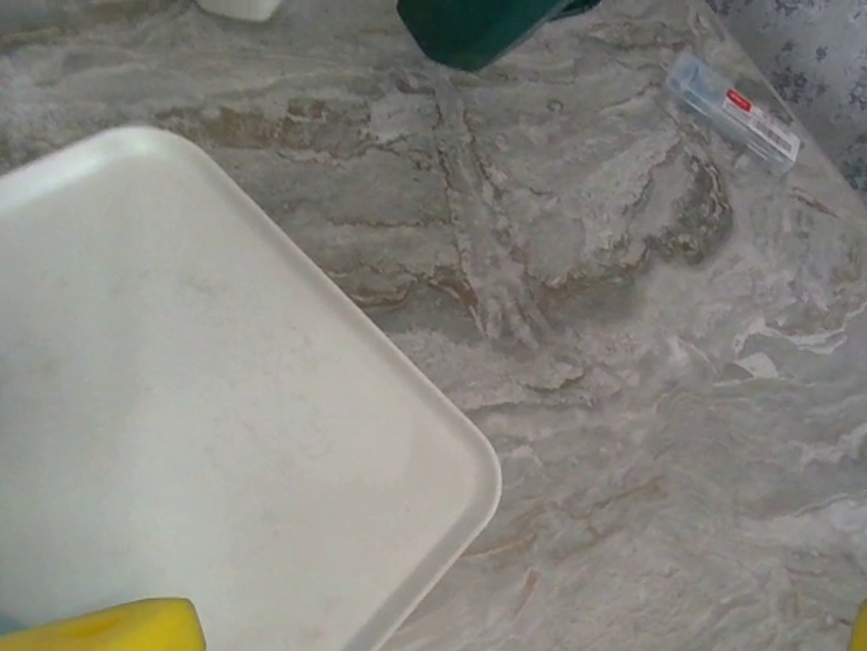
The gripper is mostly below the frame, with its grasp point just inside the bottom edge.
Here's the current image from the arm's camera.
**Question:** The white tray at (195, 426) sits on which side of the fingers, left or right? Answer in a sentence.
**Answer:** In the photo, the white tray at (195, 426) is found to the left of the gripper.

**Question:** how much further forward from fingertips to the white tray at (195, 426)
Answer in a sentence.
**Answer:** Ignoring sideways offset, the white tray at (195, 426) is ahead of the fingertips along the approach axis by 189 mm.

